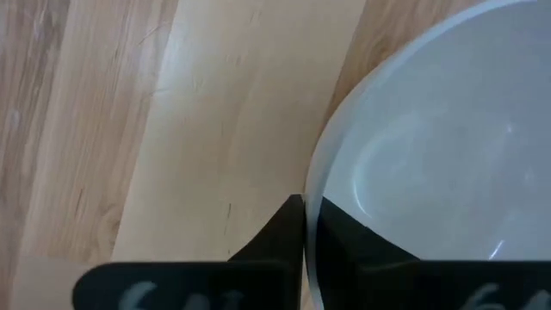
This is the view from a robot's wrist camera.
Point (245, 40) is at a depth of 139 millimeters.
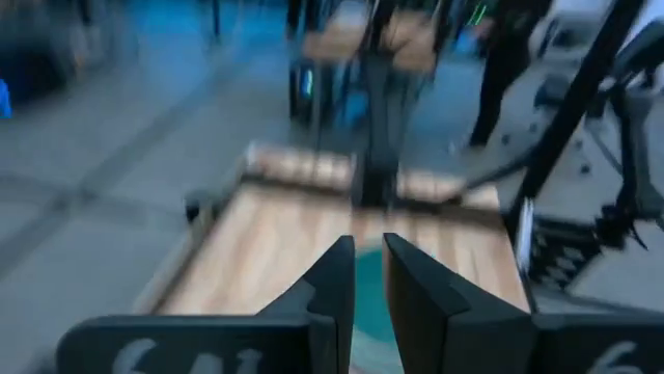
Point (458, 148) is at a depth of 2487 millimeters.
